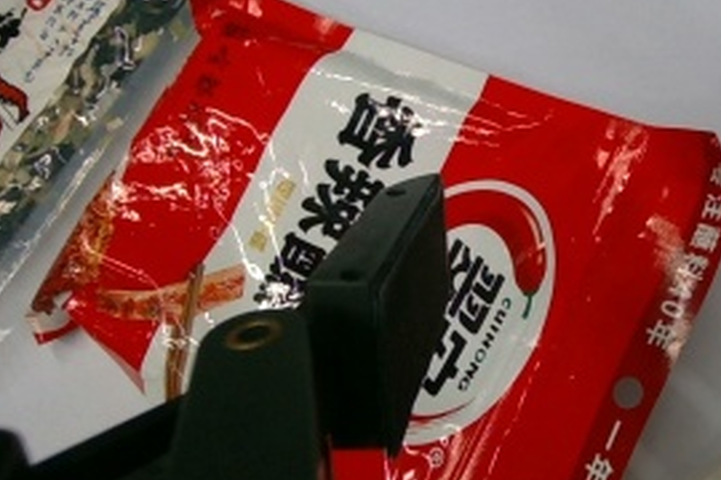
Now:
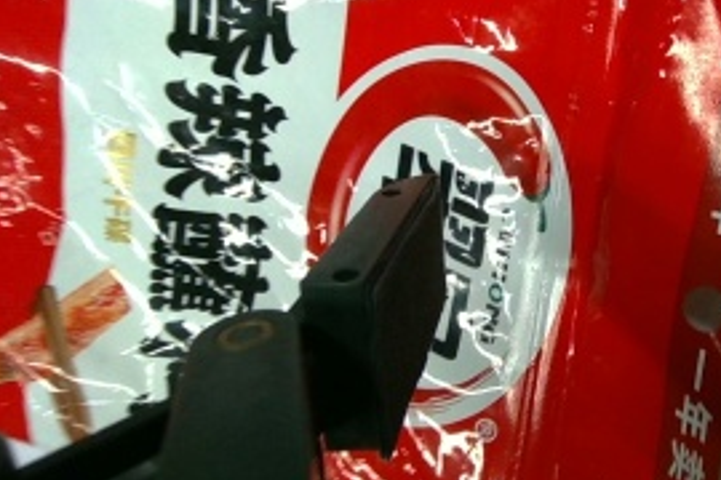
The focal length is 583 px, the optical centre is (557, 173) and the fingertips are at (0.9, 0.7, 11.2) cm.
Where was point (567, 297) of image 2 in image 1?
[527, 369]
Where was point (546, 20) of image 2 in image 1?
[571, 183]
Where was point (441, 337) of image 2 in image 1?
[432, 377]
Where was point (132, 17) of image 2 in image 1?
[324, 115]
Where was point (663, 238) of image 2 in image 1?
[609, 339]
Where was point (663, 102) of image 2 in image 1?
[632, 253]
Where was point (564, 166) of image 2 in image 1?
[553, 278]
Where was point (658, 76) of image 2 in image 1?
[635, 235]
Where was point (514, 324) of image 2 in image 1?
[484, 381]
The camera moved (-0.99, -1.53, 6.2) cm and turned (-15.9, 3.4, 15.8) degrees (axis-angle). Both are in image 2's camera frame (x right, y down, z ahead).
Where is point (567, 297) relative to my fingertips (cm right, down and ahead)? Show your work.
In image 1: (527, 369)
Lens distortion: small
With the camera's turn undone = (527, 369) rotated by (15.9, -3.4, -15.8) degrees = (525, 208)
Parallax in y = 208 - 297 = -89 px
Pixels from centre = 208 - 173 = 35 px
Depth = (focal length * move down - pixels from centre * move ahead) / parallax = (583 * (-1.53) - 35 * 6.2) / (-89) = (-891.99 - 217) / (-89) = -1108.99 / (-89) = 12.5 cm
Right of the camera = (x - centre x) * depth / focal length = (567 - 557) * 12.5 / 583 = 0.2 cm
Down from the camera = (y - centre y) * depth / focal length = (297 - 173) * 12.5 / 583 = 2.7 cm
Offset = (right, down, depth) - fingertips = (0.2, 2.7, 12.5) - (0.9, 0.7, 11.2) = (-0.7, 2.0, 1.3) cm
Would closing now pinch that exact spot? no
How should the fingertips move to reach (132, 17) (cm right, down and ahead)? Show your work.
In image 1: (324, 115)
Lens distortion: small
With the camera's turn undone = (324, 115) rotated by (15.9, -3.4, -15.8) degrees = (238, 19)
Parallax in x = 238 - 132 = 106 px
Pixels from centre = 238 - 557 = -319 px
Depth = (focal length * move right - pixels from centre * move ahead) / parallax = (583 * (-0.99) - (-319) * 6.2) / 106 = (-577.17 - (-1977.8)) / 106 = 1400.63 / 106 = 13.2 cm
Right of the camera = (x - centre x) * depth / focal length = (132 - 557) * 13.2 / 583 = -9.6 cm
Down from the camera = (y - centre y) * depth / focal length = (17 - 173) * 13.2 / 583 = -3.5 cm
Offset = (right, down, depth) - fingertips = (-9.6, -3.5, 13.2) - (0.9, 0.7, 11.2) = (-10.5, -4.2, 2.0) cm
Would closing now pinch that exact spot? no
